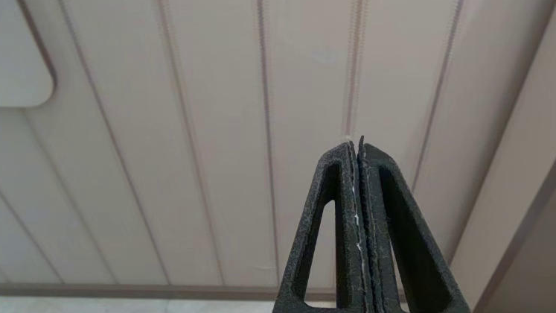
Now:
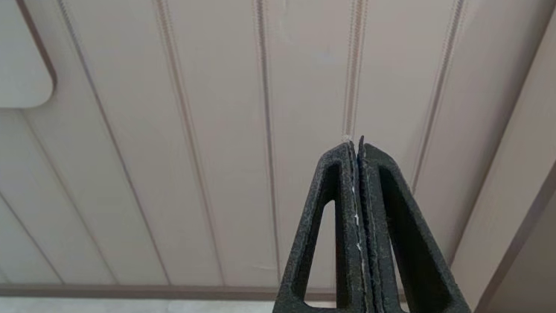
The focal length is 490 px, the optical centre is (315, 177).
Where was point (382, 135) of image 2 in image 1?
[382, 135]
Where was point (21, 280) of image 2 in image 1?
[21, 279]
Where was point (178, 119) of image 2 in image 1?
[178, 119]
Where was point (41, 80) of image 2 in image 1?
[41, 79]
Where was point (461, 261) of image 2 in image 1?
[460, 261]
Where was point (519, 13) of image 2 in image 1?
[518, 13]
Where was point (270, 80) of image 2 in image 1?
[270, 80]
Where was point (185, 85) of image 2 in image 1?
[185, 84]
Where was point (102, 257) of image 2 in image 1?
[101, 256]
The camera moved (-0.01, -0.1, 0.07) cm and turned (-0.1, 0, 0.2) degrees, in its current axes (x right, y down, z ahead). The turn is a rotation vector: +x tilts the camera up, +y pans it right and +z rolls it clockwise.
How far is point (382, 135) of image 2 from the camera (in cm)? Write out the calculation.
In image 1: (382, 135)
Lens distortion: small
Corrected for the turn = (382, 135) rotated by (0.1, 0, -0.2) degrees = (382, 134)
Disparity in y = 134 - 135 = -1 px, too small to triangulate
Depth by eye: about 74.6 cm
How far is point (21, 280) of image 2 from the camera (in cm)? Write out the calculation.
In image 1: (21, 279)
Lens distortion: small
Corrected for the turn = (21, 279) rotated by (0.1, 0, -0.2) degrees = (21, 279)
Disparity in y = 279 - 280 = -1 px, too small to triangulate
Depth by eye: about 104.4 cm
